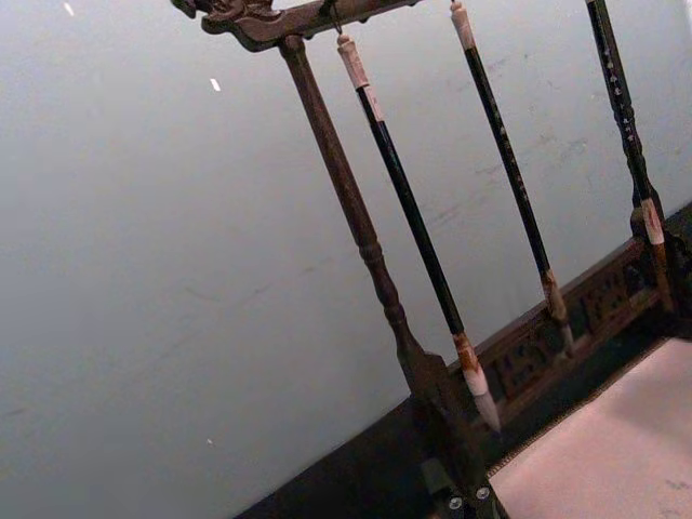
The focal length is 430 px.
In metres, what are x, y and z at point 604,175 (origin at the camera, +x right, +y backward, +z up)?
(0.312, -0.512, 0.094)

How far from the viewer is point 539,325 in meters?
0.28

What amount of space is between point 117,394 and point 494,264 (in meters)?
0.39

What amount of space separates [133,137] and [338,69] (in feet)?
0.59

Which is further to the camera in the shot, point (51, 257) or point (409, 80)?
point (409, 80)

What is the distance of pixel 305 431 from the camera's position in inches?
16.51

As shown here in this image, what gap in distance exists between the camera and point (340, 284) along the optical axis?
0.41m

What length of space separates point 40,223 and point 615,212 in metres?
0.60

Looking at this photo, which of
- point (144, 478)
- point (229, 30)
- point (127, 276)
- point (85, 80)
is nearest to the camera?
point (229, 30)

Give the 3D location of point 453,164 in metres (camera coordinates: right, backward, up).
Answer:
(0.107, -0.432, 0.090)

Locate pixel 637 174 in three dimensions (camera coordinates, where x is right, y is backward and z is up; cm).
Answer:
(20.4, -29.7, 5.5)

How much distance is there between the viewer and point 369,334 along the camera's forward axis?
1.406 ft

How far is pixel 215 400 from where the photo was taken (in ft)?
1.25

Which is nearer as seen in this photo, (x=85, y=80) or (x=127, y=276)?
(x=85, y=80)

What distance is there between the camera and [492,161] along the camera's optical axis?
44.9cm

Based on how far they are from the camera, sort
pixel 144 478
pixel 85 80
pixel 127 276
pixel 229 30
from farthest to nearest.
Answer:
pixel 144 478, pixel 127 276, pixel 85 80, pixel 229 30

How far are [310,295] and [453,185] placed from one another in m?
0.18

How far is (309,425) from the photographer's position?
419mm

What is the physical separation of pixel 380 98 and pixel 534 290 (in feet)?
0.93

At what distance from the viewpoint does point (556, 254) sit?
500mm

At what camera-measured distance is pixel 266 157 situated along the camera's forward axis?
1.189ft

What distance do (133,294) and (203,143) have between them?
0.13m
